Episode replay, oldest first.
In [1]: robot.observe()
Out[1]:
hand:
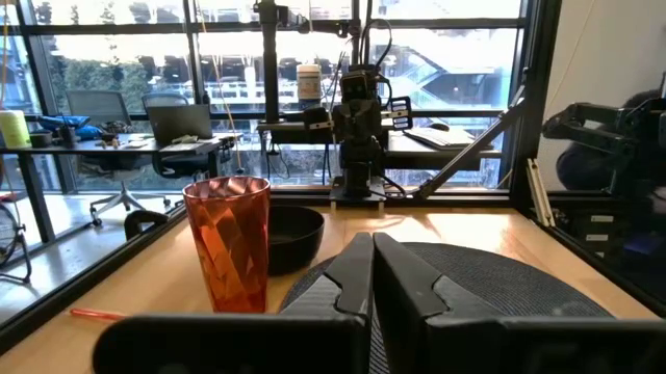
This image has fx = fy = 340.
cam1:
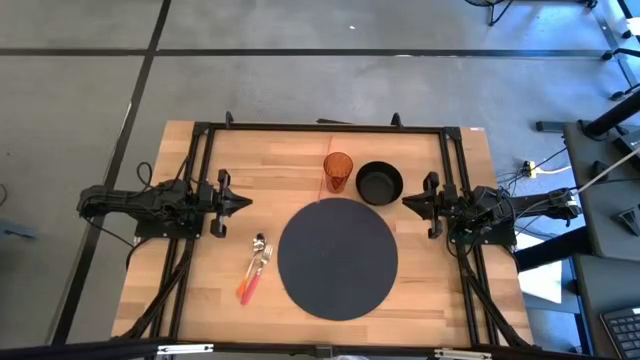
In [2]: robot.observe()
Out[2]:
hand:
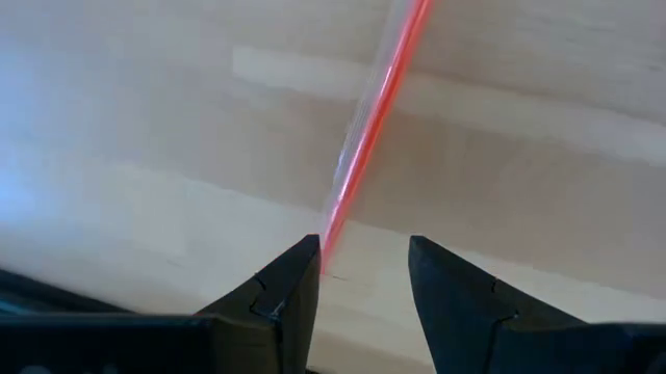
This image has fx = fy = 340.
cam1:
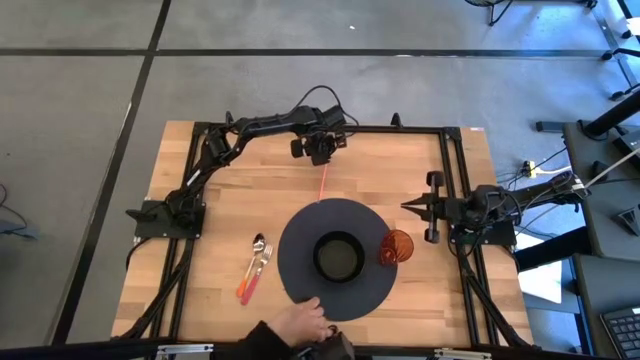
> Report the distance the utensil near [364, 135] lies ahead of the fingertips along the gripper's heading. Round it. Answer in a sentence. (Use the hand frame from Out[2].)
Looking down the gripper's axis, the fingertips are behind the utensil near [364, 135] by 3 cm.
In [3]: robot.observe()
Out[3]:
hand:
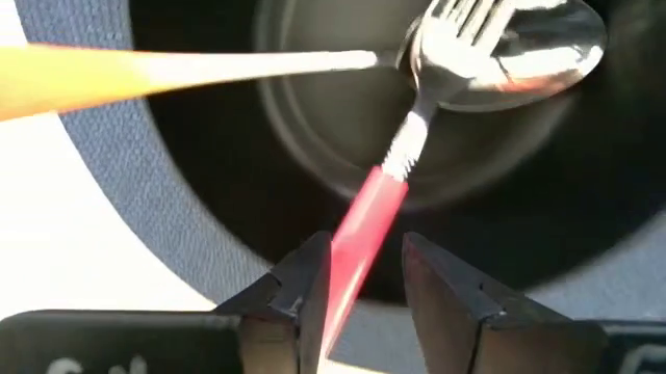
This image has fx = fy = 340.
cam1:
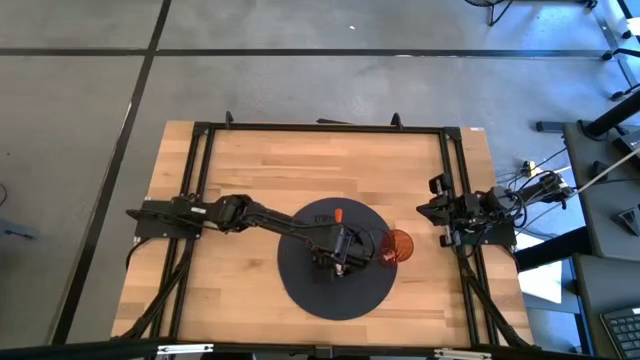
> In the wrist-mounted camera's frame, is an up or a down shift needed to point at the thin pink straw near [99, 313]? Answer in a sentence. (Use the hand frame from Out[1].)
For the jaws to point directly at the thin pink straw near [99, 313], the camera frame direction is down.
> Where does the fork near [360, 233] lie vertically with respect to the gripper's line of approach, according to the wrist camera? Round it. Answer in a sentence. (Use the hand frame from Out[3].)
In the wrist camera image, the vertical offset of the fork near [360, 233] from the gripper's pointing line is 1 cm up.
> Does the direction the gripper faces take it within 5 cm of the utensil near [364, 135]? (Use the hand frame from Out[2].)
yes
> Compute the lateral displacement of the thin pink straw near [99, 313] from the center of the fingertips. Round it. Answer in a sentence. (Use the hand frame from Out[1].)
To line the gripper up with the thin pink straw near [99, 313], it needs to move 30 cm to the left.
